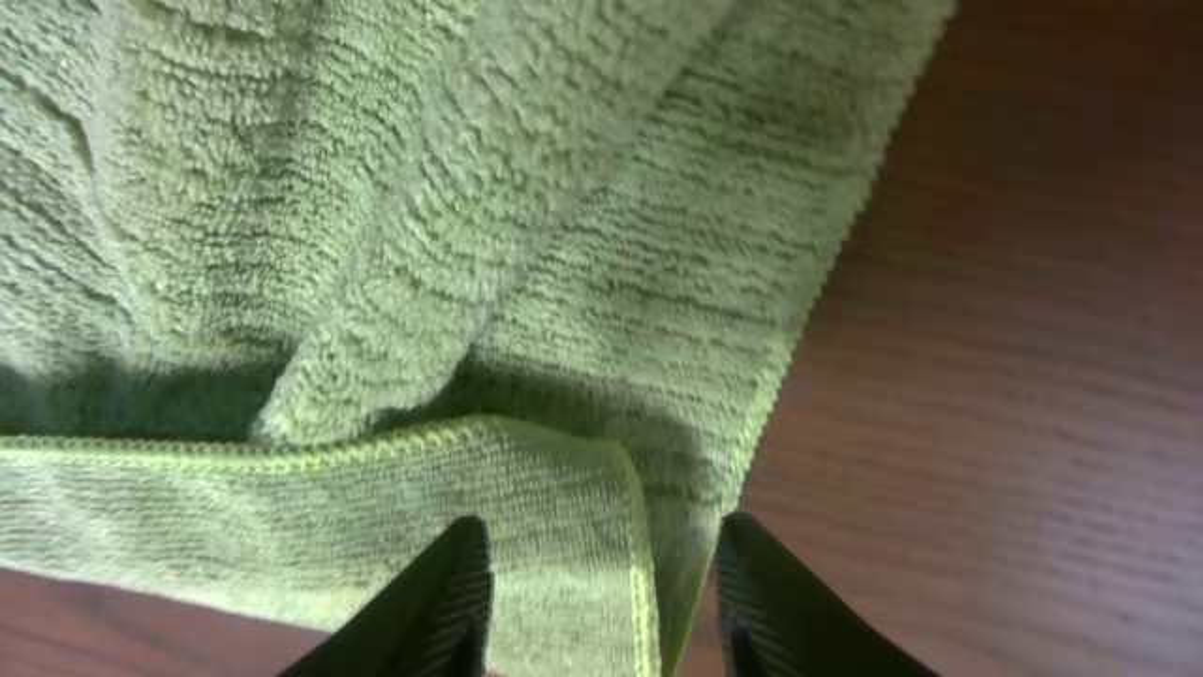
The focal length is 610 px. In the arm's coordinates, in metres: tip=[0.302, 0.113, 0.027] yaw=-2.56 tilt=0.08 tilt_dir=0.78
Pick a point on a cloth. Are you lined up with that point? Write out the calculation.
Cloth: at (540, 345)
Where the gripper would land: (607, 447)
Error right in the image: about -0.013 m
Error up in the image: about 0.020 m
Image right, in the arm's axes = (cos(yaw), sin(yaw)) = (cos(-2.56), sin(-2.56)) = (-0.836, -0.549)
Image up, in the arm's axes = (-sin(yaw), cos(yaw)) = (0.549, -0.836)
Move = error right * image right + error up * image up = -0.013 * (-0.836, -0.549) + 0.020 * (0.549, -0.836) = (0.022, -0.010) m
Goal = tip + move = (0.302, 0.113) + (0.022, -0.010) = (0.324, 0.103) m
Length of the move = sqrt(0.022^2 + (-0.010)^2) = 0.024 m
Lined up (within 0.02 m)? 0.024 >= 0.02, so no
